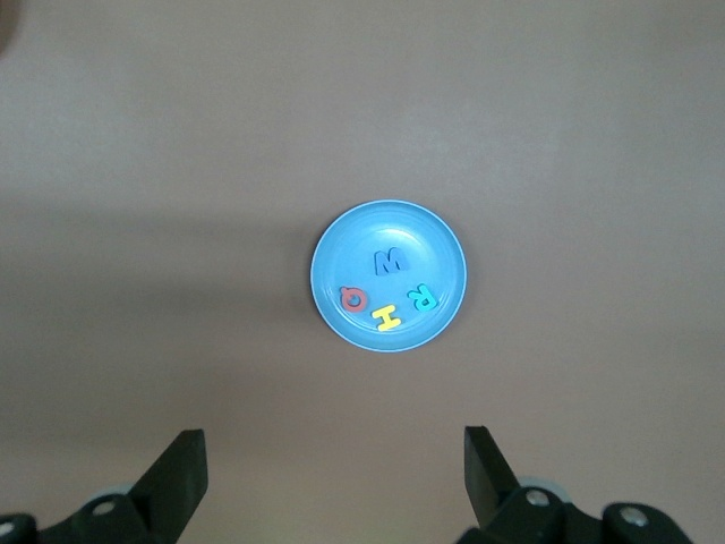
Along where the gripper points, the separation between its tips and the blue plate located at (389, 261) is 0.411 m.
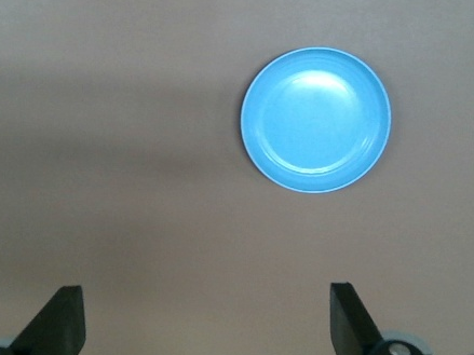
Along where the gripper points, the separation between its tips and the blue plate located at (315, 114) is 0.410 m.
